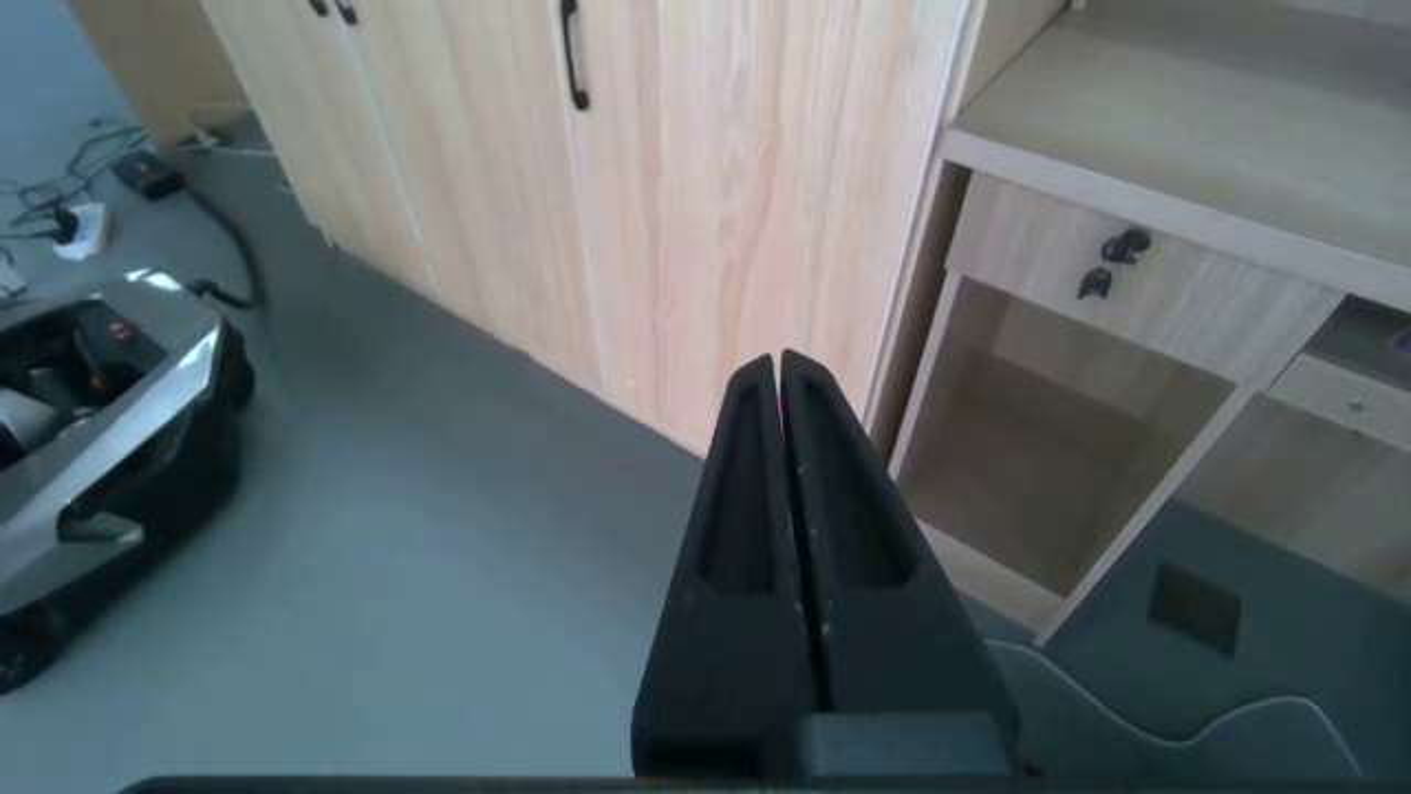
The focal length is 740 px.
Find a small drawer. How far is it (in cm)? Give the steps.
Position in the image: (1198, 305)
Edges: (1122, 335), (1156, 235)
Size in pixels = sqrt((1156 - 1122)**2 + (335 - 235)**2) = 106 px
Actual size ~ 9.4 cm
Distance = focal length * actual size / size in pixels = 740 * 9.4 / 106 = 65.6 cm
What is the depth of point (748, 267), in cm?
83.7
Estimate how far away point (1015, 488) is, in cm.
104.9
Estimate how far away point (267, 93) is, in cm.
118.0
